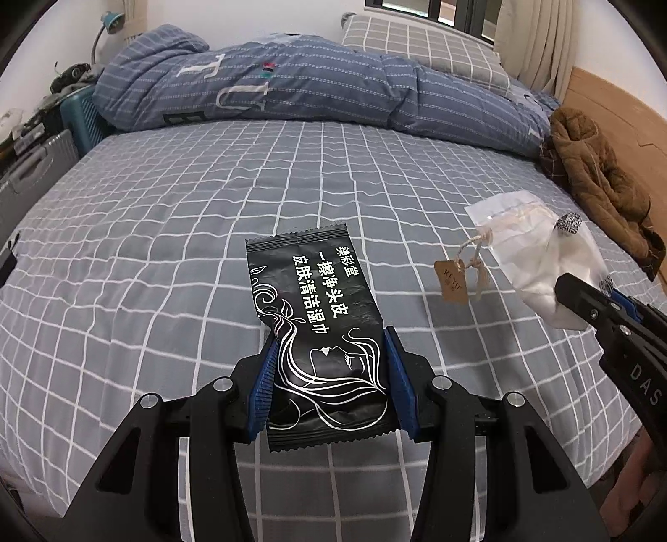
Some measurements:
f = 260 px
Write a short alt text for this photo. Gripper holding a packet above a bed
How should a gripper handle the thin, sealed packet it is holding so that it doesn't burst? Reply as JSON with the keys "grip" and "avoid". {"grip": "light, even pressure on both side edges", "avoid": "squeezing hard or puncturing the packet"}
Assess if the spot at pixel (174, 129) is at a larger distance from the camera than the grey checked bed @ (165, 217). Yes
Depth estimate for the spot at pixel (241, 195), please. 0.327 m
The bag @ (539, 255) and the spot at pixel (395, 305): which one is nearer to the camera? The bag @ (539, 255)
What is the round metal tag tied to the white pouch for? The tag isn't round metal; it's a brown, roughly rectangular tag that looks like card, and its purpose isn't clear.
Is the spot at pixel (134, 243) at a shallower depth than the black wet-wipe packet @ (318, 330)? No
